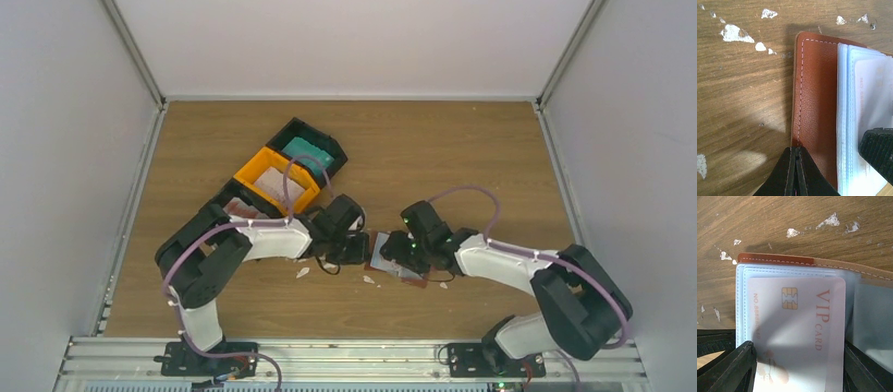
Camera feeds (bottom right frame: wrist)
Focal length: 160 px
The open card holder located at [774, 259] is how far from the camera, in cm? The z-distance from the camera to the open card holder located at [774, 259] is 10.4 centimetres.
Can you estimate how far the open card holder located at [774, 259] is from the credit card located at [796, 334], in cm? Between the credit card located at [796, 334] and the open card holder located at [774, 259], the distance is 5.0 centimetres.
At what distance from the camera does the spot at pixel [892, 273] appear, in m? The depth of the spot at pixel [892, 273] is 0.076 metres.
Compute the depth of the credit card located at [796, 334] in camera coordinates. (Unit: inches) Seen from the camera, the credit card located at [796, 334] lies at a depth of 3.3 inches.
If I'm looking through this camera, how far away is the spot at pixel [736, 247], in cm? The spot at pixel [736, 247] appears at a camera distance of 12.4 centimetres.
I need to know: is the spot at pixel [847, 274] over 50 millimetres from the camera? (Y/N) Y
